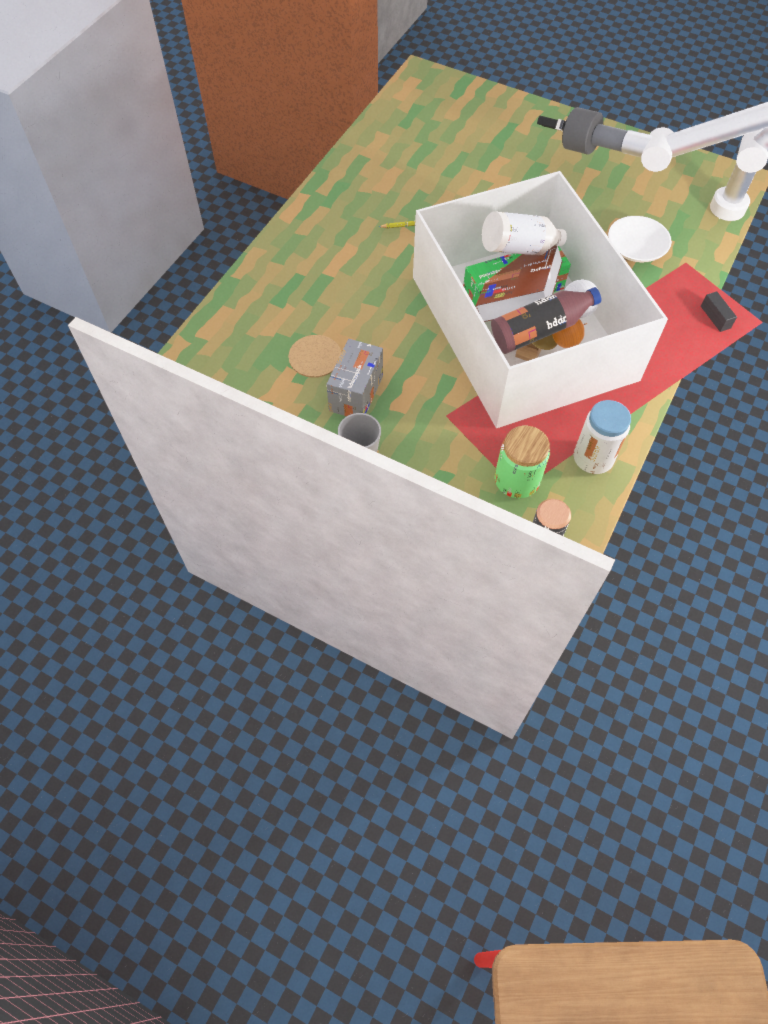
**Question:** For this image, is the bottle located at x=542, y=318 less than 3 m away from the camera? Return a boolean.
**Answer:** True

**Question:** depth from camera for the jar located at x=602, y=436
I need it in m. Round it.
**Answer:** 1.4 m

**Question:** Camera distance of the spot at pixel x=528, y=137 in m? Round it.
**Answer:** 1.9 m

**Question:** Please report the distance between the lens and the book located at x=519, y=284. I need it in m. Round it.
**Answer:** 1.5 m

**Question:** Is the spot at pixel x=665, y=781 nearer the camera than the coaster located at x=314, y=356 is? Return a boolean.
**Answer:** False

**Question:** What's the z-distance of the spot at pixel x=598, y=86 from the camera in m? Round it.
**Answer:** 3.2 m

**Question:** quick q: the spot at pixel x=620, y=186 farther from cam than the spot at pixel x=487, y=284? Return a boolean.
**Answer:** True

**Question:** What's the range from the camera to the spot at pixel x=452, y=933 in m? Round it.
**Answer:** 1.8 m

